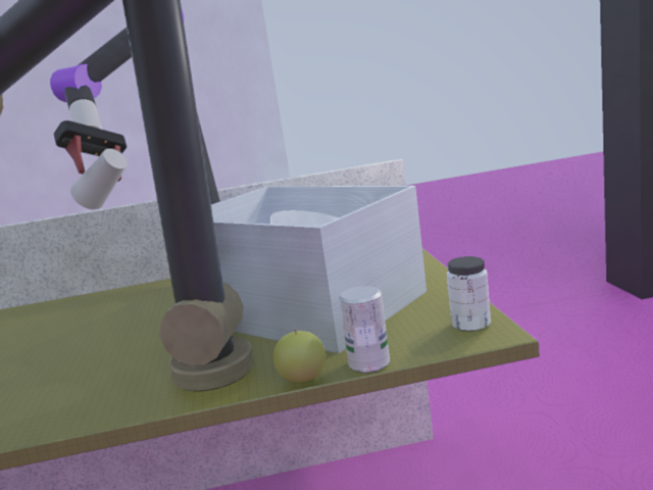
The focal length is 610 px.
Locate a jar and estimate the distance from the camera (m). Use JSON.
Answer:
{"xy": [468, 293], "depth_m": 1.014}

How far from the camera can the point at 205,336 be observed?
95.1 cm

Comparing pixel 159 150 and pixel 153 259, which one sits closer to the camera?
pixel 159 150

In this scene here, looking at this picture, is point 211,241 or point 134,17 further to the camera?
point 211,241

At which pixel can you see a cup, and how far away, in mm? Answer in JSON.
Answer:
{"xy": [99, 180], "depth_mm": 1136}

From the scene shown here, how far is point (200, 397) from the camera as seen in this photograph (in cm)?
95.1

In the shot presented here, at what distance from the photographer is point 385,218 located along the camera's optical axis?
1118 mm

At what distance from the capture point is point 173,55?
2.843 ft

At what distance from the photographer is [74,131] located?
3.788 ft

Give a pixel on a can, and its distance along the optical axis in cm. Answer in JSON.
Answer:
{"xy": [364, 329], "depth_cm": 92.6}

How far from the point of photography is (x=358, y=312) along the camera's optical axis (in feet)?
3.018

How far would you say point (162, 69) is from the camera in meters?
0.863

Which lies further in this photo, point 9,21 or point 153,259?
point 153,259

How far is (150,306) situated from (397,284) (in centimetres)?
59.6

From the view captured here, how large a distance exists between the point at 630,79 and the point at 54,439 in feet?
7.818

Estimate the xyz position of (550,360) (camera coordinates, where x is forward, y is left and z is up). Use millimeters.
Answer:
(2204, -805, -416)

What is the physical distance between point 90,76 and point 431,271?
833 mm

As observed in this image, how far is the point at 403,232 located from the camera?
46.06 inches

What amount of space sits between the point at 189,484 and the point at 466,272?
1172 millimetres

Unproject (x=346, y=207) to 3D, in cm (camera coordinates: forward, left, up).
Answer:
(131.0, -4.3, 8.0)
